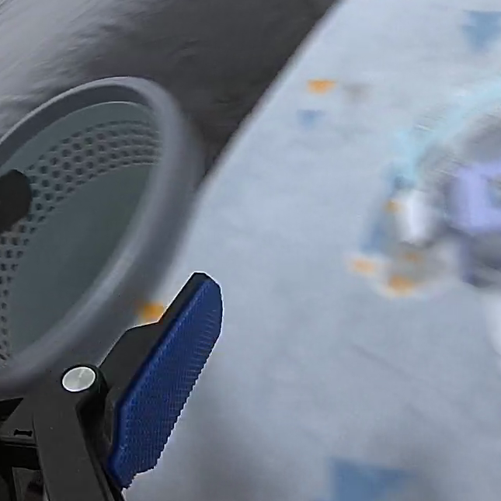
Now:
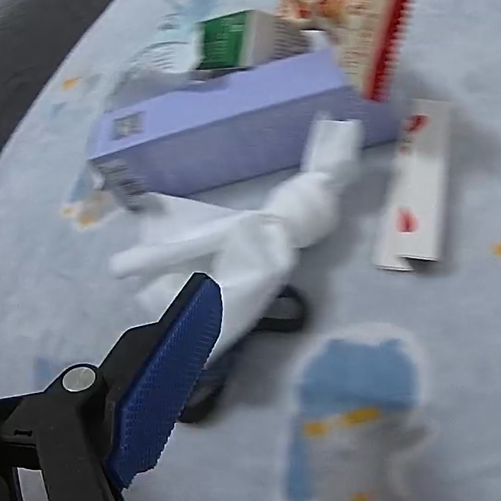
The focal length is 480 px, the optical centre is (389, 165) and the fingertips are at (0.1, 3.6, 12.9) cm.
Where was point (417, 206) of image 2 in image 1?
out of view
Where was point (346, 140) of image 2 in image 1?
out of view
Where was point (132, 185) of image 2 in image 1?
[496, 259]
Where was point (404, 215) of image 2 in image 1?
out of view
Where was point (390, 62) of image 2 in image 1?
out of view
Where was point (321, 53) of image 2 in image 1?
out of view
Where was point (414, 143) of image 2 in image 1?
out of view
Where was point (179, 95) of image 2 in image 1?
out of view
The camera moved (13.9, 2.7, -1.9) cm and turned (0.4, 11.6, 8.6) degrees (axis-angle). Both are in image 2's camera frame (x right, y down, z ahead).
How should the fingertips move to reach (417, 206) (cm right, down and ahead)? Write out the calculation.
Match in image 1: out of view, so can't triangulate
Depth by eye ≈ 20.1 cm
Right of the camera = (x - centre x) · depth / focal length = (417 - 389) · 20.1 / 480 = 1.2 cm
Down from the camera = (y - centre y) · depth / focal length = (206 - 165) · 20.1 / 480 = 1.7 cm
From the fingertips = (right, down, depth) - fingertips = (1.2, 1.7, 20.1) - (0.1, 3.6, 12.9) = (1.1, -1.9, 7.2) cm
Between the fingers? no
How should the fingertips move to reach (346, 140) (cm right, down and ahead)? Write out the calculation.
Match in image 1: out of view, so can't triangulate
Depth by eye ≈ 20.4 cm
Right of the camera = (x - centre x) · depth / focal length = (346 - 389) · 20.4 / 480 = -1.8 cm
Down from the camera = (y - centre y) · depth / focal length = (140 - 165) · 20.4 / 480 = -1.1 cm
From the fingertips = (right, down, depth) - fingertips = (-1.8, -1.1, 20.4) - (0.1, 3.6, 12.9) = (-1.9, -4.7, 7.5) cm
Between the fingers? no
